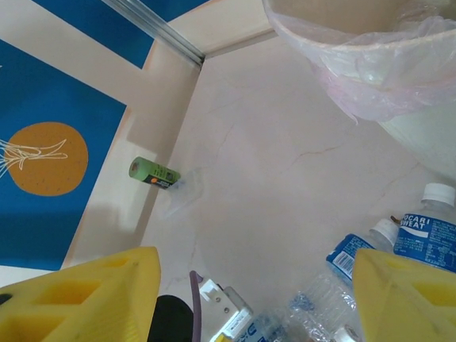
Operator: How long is a straight line from the fingertips to the bin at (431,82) in millimeters? Just the number.
Robot: 128
